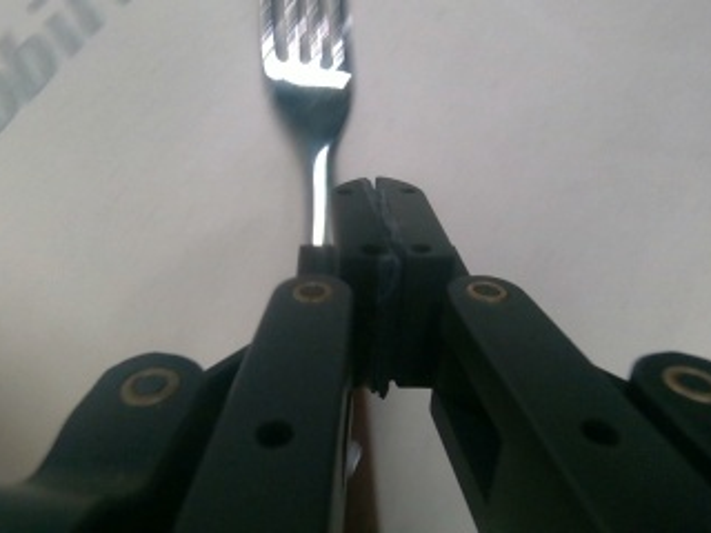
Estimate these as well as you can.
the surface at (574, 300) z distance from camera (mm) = 139
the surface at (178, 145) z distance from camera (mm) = 126
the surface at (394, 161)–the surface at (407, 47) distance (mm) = 33
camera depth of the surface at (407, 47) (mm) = 135
